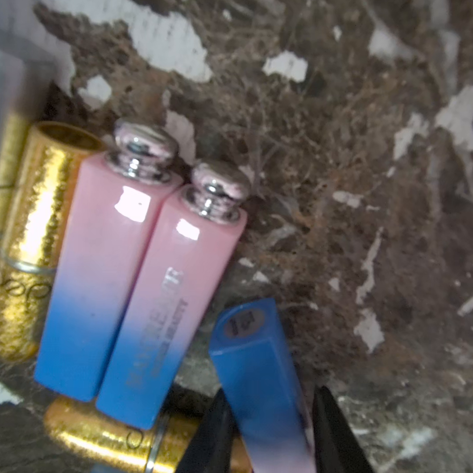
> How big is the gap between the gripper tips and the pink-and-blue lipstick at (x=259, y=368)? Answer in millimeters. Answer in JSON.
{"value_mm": 17}
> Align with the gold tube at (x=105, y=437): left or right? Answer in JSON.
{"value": "left"}
